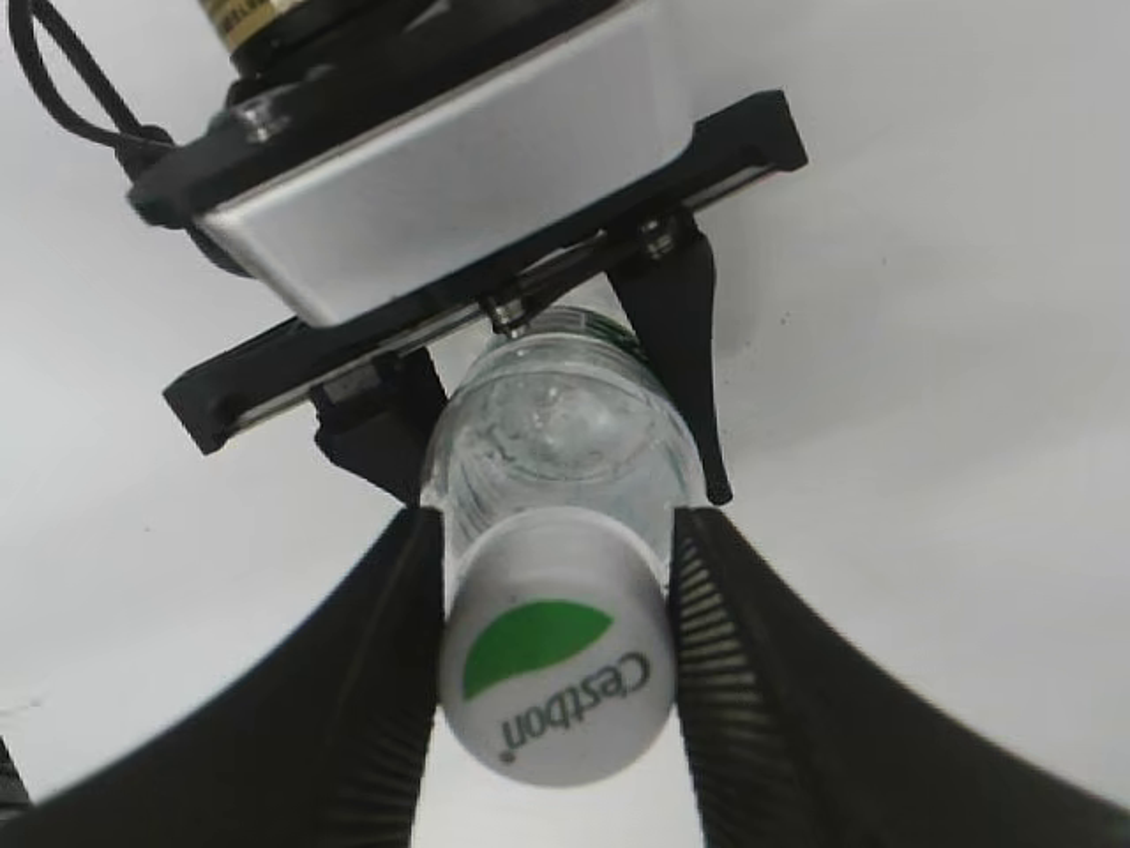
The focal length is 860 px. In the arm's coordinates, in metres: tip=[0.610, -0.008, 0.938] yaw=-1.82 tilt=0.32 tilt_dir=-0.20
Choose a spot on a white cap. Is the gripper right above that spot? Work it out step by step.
White cap: at (551, 679)
Spot straight below the gripper: (561, 575)
Offset right in the picture: about -0.001 m
Offset up in the picture: about -0.003 m
Picture right, in the arm's axes = (cos(yaw), sin(yaw)) = (cos(-1.82), sin(-1.82)) = (-0.247, -0.969)
Picture up, in the arm's axes = (-sin(yaw), cos(yaw)) = (0.969, -0.247)
Move = offset right * picture right + offset up * picture up = -0.001 * (-0.247, -0.969) + (-0.003) * (0.969, -0.247) = (-0.003, 0.002) m
Target = tip + move = (0.610, -0.008) + (-0.003, 0.002) = (0.607, -0.006) m
Length of the move = sqrt((-0.003)^2 + 0.002^2) = 0.004 m
Lined up (within 0.02 m)? 0.004 < 0.02, so yes
